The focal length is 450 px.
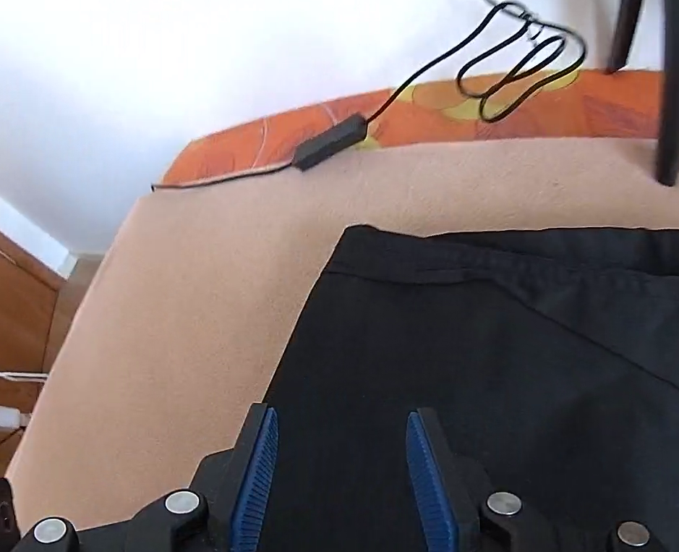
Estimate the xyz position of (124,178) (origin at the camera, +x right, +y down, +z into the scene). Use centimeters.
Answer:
(-39.2, -18.5, 74.0)

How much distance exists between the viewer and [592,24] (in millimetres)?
235

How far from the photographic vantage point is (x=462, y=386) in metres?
0.188

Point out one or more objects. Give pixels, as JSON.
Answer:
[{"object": "tripod", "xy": [671, 30]}]

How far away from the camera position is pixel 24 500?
1.076 ft

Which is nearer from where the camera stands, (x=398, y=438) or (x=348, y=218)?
(x=398, y=438)

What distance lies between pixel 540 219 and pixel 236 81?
345 millimetres

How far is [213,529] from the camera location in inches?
2.53

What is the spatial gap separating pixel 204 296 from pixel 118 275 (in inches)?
6.73

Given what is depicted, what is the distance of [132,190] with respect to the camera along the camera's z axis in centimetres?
77.4

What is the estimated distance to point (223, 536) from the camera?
6.3 centimetres

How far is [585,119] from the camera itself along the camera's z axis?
0.822ft

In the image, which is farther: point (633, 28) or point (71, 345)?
point (71, 345)

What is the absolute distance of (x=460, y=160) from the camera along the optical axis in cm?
28.1

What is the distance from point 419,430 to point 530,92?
28.5 cm

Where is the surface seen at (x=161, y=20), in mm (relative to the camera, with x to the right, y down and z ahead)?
(-177, -262, 372)

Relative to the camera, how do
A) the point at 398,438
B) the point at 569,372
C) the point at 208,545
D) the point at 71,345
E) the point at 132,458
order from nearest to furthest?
the point at 208,545 < the point at 569,372 < the point at 398,438 < the point at 132,458 < the point at 71,345

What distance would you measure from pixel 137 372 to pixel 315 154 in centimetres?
23.2
